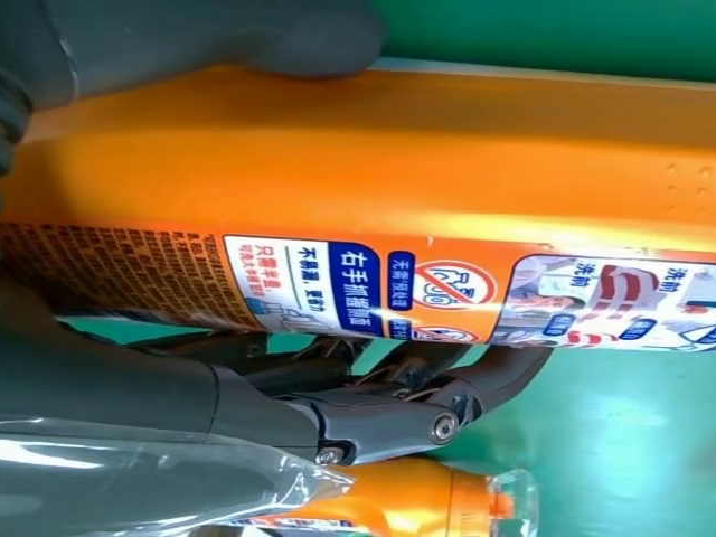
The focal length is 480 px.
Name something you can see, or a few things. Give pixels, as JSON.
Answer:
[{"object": "label", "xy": [554, 298]}]

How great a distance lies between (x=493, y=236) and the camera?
0.094 m

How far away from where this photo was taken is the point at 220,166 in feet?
0.314

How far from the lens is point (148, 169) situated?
98 mm

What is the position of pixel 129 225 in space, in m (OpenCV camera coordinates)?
(-0.047, -0.009, 0.104)

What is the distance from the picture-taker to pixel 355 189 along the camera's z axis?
0.094 metres

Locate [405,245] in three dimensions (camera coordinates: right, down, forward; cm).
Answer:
(1.0, -0.5, 9.8)

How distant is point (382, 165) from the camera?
9.2 centimetres

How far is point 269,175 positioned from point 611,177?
65mm

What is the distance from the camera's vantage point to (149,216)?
10.2cm

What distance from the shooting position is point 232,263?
107 mm

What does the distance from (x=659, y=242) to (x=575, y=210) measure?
0.019 meters

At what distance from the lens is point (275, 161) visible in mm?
94

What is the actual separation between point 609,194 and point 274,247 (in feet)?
0.221
